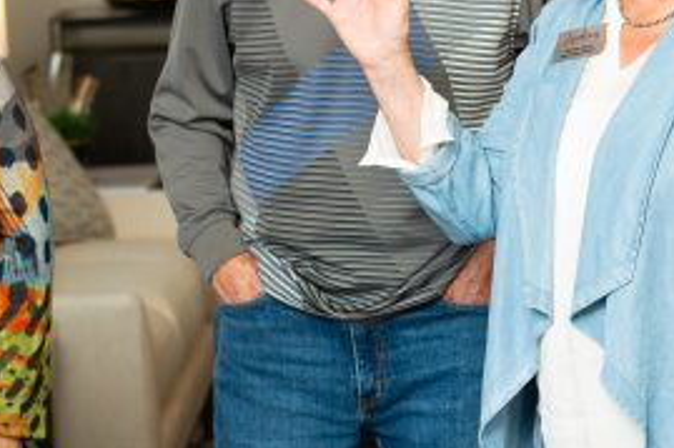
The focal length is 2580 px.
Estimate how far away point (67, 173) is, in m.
5.777
